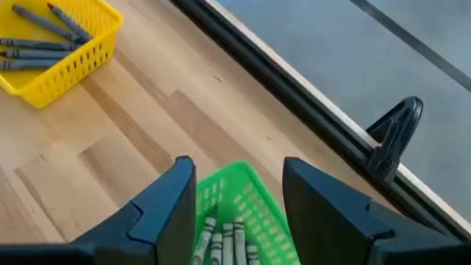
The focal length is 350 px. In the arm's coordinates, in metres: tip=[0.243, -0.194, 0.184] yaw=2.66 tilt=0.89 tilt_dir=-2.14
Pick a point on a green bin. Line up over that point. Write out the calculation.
Green bin: at (253, 200)
Going straight down, the gripper lands at: (197, 258)
Gap right in the picture: about 0.039 m
Gap up in the picture: about 0.037 m
Picture right, in the arm's axes = (cos(yaw), sin(yaw)) = (cos(2.66), sin(2.66)) = (-0.886, 0.463)
Picture up, in the arm's axes = (-sin(yaw), cos(yaw)) = (-0.463, -0.886)
Move = gap right * picture right + gap up * picture up = 0.039 * (-0.886, 0.463) + 0.037 * (-0.463, -0.886) = (-0.052, -0.015) m
Goal = tip + move = (0.243, -0.194) + (-0.052, -0.015) = (0.191, -0.209) m
Distance to move = sqrt((-0.052)^2 + (-0.015)^2) = 0.054 m
Lined up before the move (within 0.02 m)? 0.054 >= 0.02, so no
